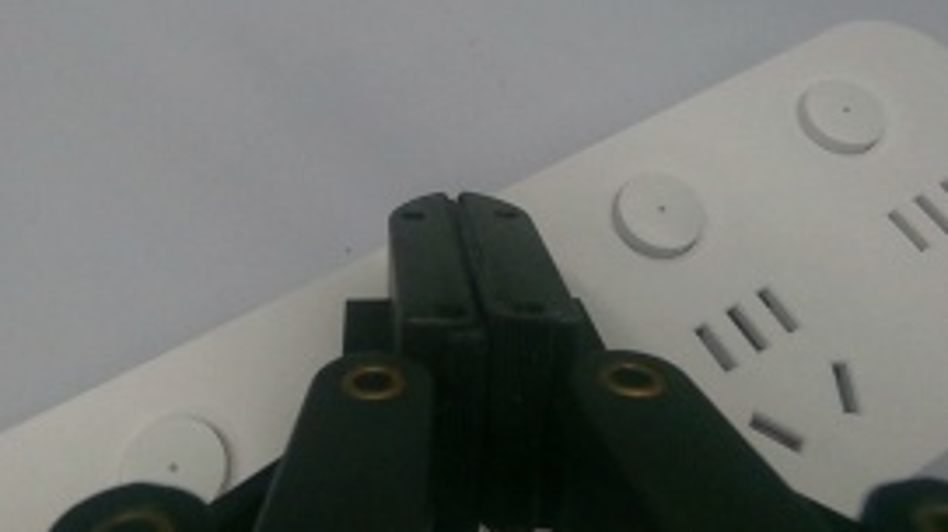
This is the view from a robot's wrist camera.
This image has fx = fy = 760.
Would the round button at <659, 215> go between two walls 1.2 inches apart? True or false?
true
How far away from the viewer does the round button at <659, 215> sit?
0.12 meters
